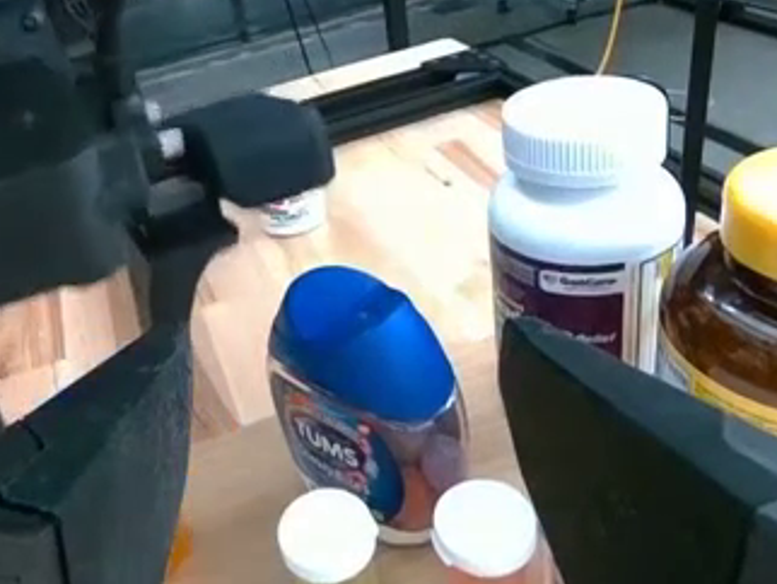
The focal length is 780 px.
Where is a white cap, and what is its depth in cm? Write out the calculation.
Position in the image: (585, 121)
Opposite edges: (505, 131), (667, 131)
Apparent span = 667 − 505 = 162 px
Physical span ≈ 4.8 cm
Distance = focal length × physical span / apparent span = 780 × 4.8 / 162 = 23.1 cm
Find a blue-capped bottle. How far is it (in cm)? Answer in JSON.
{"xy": [363, 382], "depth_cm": 23.1}
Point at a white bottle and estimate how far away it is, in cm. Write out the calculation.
Position in the image: (589, 199)
Opposite edges: (490, 204), (681, 230)
Apparent span = √((681 − 490)² + (230 − 204)²) = 193 px
Physical span ≈ 5.9 cm
Distance = focal length × physical span / apparent span = 780 × 5.9 / 193 = 23.8 cm
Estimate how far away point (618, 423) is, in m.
0.07
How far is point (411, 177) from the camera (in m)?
0.59
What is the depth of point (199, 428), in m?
0.40
